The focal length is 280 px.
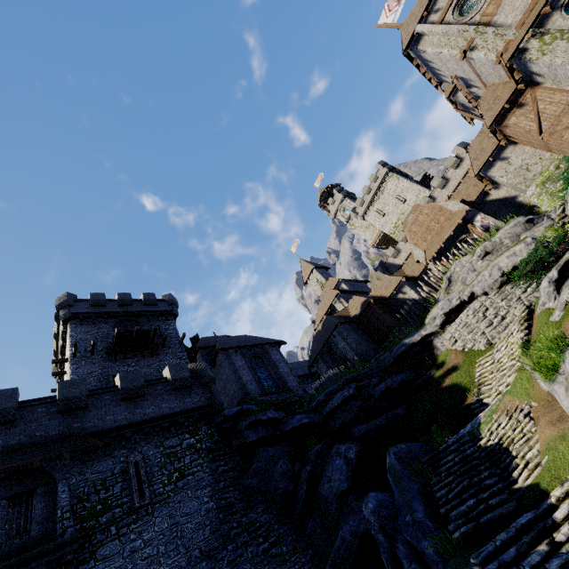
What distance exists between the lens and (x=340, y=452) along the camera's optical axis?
16.1m

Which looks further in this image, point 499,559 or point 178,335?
point 178,335

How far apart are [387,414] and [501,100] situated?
24632 millimetres

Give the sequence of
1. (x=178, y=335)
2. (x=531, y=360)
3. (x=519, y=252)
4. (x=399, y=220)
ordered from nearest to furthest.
(x=531, y=360) → (x=519, y=252) → (x=178, y=335) → (x=399, y=220)

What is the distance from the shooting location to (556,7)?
17250mm

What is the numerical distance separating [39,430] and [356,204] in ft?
204

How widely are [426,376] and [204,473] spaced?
15010mm

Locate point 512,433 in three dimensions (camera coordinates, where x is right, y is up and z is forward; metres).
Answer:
(7.97, -5.21, 9.95)

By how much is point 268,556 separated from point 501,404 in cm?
1290

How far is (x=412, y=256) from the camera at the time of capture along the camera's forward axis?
113 ft

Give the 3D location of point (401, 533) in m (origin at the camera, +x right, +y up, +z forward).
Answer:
(4.42, -9.42, 10.75)

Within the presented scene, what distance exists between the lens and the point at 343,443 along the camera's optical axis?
16.9 m

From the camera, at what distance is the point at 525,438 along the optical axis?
30.2ft

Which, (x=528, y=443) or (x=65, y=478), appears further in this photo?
(x=65, y=478)

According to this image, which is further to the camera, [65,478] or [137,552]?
[65,478]

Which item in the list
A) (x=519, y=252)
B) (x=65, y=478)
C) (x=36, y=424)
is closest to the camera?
(x=65, y=478)

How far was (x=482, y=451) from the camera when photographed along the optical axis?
10805 millimetres

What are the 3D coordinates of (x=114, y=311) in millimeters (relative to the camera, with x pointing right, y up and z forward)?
(-17813, -2837, 29766)

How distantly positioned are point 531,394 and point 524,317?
3.67 meters

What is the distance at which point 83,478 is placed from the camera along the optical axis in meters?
13.8

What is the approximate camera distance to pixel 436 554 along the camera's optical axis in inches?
363

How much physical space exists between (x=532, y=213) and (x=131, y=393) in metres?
33.8

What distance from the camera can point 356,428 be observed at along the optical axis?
17.8 meters
